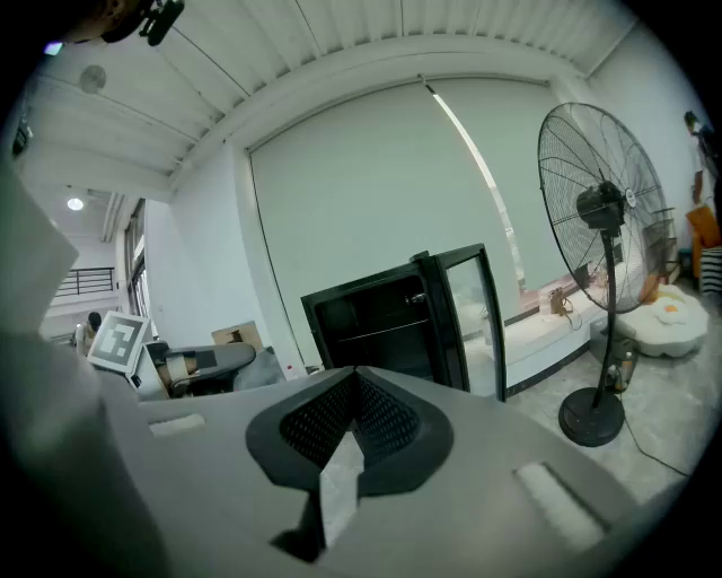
Prompt: I need to know: is the point at column 379, row 176 over 23 inches from the camera?
a. Yes
b. No
Response: a

Prompt: distance from camera to the point at column 278, row 235?
a. 90.6 inches
b. 179.2 inches
c. 45.8 inches
d. 354.4 inches
Response: c

Prompt: Seen from the camera, which is farther off, the point at column 513, row 359 or the point at column 445, row 176?
a. the point at column 445, row 176
b. the point at column 513, row 359
Response: a

